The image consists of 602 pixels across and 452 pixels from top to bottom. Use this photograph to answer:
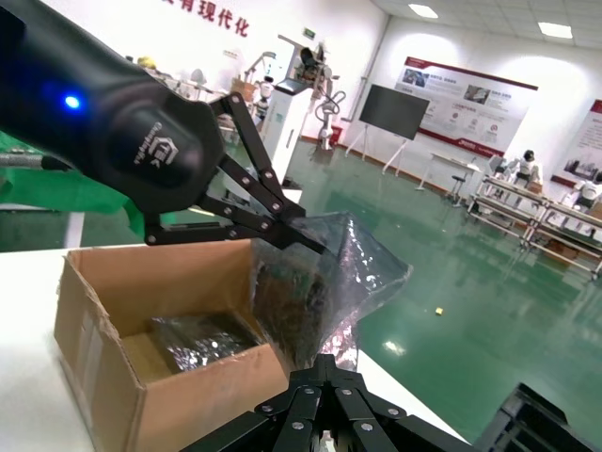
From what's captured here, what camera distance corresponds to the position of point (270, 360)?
0.435 meters

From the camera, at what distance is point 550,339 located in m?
2.986

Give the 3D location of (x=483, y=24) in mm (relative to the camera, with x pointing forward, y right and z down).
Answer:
(6223, 3073, -3472)

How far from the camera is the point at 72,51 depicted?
7.36 inches

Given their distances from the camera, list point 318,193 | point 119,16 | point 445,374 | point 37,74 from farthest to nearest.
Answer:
point 119,16
point 318,193
point 445,374
point 37,74

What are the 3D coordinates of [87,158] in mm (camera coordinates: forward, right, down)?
(206, -121, -39)

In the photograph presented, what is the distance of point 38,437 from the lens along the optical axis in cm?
41.1

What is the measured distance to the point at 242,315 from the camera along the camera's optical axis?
699 millimetres

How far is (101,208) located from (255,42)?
5.805 metres

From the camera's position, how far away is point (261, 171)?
24.8 cm

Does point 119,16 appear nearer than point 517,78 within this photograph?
Yes

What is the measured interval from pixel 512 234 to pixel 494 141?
5.395 feet

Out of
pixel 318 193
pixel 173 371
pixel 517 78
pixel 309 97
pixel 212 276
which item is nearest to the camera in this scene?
pixel 173 371

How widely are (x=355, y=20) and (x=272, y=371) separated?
7875 mm

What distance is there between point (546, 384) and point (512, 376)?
0.852 feet

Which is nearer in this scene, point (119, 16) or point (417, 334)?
point (417, 334)

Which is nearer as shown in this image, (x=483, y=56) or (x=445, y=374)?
(x=445, y=374)

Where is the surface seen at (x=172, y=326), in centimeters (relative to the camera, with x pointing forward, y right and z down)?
(59.7, -21.2, 15.9)

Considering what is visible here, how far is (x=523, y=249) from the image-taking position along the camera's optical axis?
5505 mm

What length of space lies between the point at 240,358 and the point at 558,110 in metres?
7.109

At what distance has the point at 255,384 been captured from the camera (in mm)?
437

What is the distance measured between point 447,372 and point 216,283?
191.7 centimetres

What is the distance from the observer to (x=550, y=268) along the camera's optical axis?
4.994 meters
